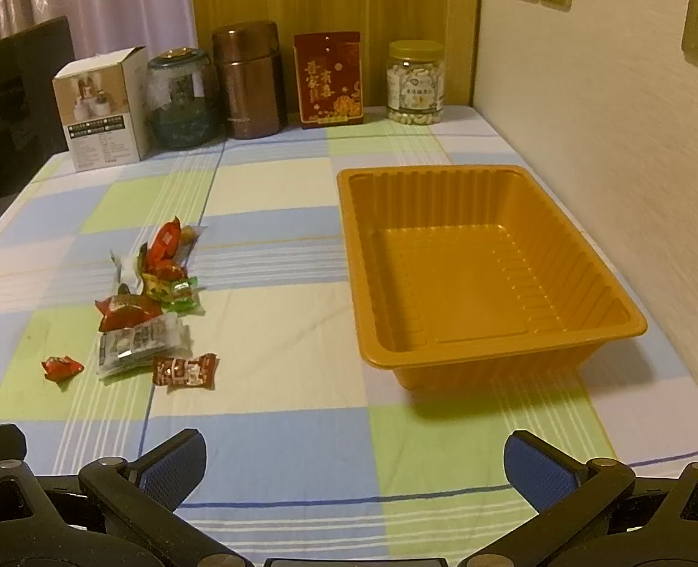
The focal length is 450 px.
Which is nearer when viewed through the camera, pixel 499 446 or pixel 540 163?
pixel 499 446

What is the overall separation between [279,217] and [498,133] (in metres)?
0.442

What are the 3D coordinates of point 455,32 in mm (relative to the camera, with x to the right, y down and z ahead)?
(194, -472, 746)

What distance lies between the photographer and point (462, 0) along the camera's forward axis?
2.315 ft

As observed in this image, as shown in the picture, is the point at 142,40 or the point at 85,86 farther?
the point at 142,40

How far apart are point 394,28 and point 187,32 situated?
3.274ft

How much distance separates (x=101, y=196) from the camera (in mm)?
624

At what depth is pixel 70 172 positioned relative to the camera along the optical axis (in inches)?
27.88

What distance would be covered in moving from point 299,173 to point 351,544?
0.498 m

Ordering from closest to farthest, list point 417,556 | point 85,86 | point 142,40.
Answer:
point 417,556 → point 85,86 → point 142,40

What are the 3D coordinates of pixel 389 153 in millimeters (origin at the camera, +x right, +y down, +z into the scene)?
(59, -195, 667)

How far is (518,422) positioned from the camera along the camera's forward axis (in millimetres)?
309

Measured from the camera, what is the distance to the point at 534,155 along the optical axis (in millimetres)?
628

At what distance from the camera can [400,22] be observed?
0.730m

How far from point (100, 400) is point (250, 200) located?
0.326 metres

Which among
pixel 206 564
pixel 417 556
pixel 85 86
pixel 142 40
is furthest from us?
pixel 142 40

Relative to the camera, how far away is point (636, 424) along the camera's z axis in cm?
29.6

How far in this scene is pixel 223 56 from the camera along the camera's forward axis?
66.1cm

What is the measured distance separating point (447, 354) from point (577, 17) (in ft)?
1.520

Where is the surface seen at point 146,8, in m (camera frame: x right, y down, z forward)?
(-0.720, -1.006, 1.313)

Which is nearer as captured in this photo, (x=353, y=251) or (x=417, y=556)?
(x=417, y=556)

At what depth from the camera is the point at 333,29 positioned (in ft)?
2.392

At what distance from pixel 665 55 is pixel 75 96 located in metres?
0.803
